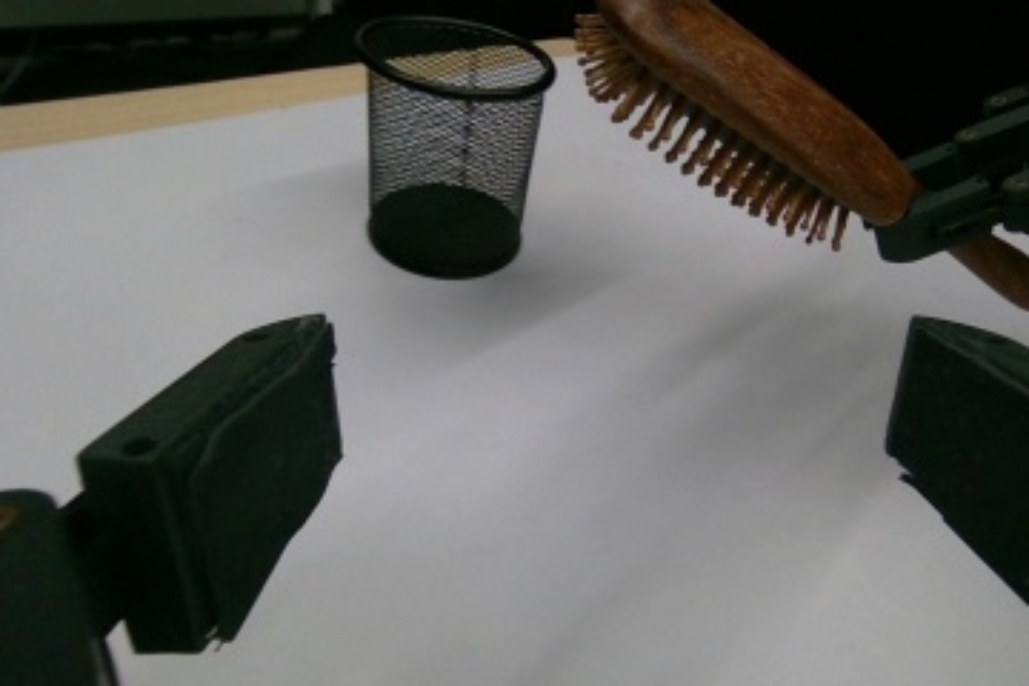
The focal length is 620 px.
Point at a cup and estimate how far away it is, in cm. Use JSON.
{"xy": [447, 235], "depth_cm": 30.1}
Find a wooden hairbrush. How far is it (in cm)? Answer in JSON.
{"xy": [770, 141], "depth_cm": 20.2}
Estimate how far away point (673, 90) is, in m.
0.21
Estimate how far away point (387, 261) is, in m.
0.32
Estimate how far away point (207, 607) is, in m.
0.07
